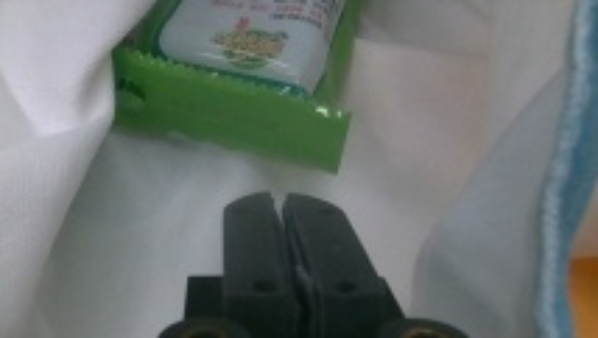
What is the depth value of the packet at pixel x=255, y=26?
(a) 17.0 centimetres
(b) 58.1 centimetres
(c) 31.4 centimetres

a

What's the depth to pixel x=107, y=272?
(a) 17.3 centimetres
(b) 24.7 centimetres
(c) 35.4 centimetres

a

Find the depth of pixel x=174, y=129.
(a) 16.4 centimetres
(b) 7.8 centimetres

a

Tell me the distance from the viewpoint to pixel x=258, y=208.
(a) 10.1 centimetres
(b) 20.9 centimetres

a

